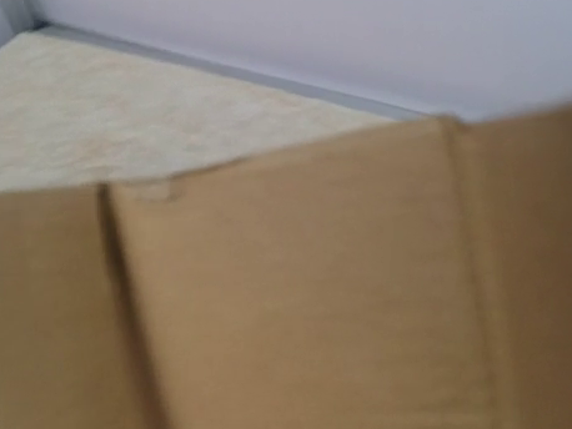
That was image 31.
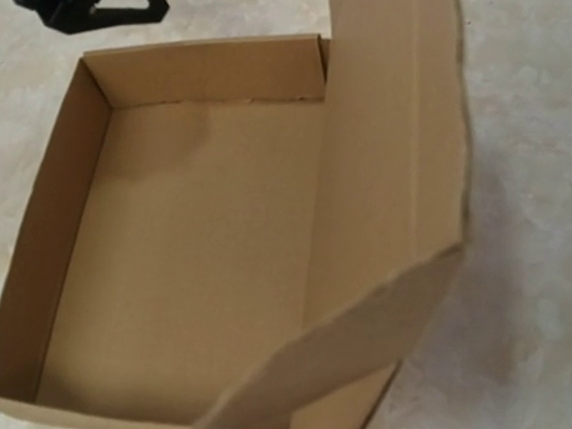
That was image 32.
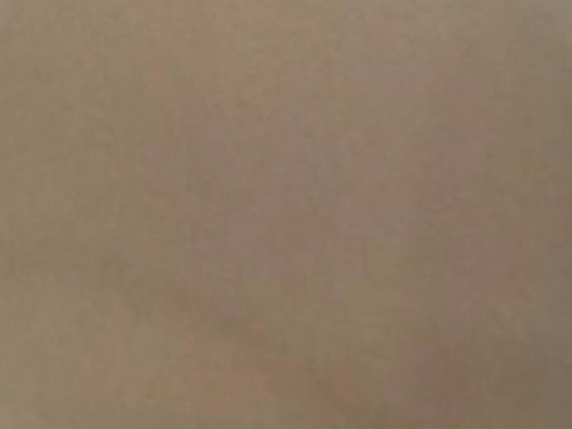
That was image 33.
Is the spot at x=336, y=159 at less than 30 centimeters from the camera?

Yep.

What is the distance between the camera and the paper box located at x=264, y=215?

About 12.6 centimeters from the camera.

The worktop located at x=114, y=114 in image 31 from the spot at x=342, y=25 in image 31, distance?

My estimate is 26.9 centimeters.

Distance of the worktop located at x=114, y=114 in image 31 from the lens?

It's roughly 69.2 centimeters from the lens.

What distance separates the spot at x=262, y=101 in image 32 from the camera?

The spot at x=262, y=101 in image 32 sits about 47.8 centimeters away.

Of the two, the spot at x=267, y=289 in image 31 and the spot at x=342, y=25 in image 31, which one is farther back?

The spot at x=342, y=25 in image 31 is the more distant one.

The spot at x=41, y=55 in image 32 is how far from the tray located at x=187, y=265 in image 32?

Somewhere around 27.9 centimeters.

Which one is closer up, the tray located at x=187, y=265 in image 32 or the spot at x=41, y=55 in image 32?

The tray located at x=187, y=265 in image 32.

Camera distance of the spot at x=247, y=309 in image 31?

Approximately 10.4 centimeters.

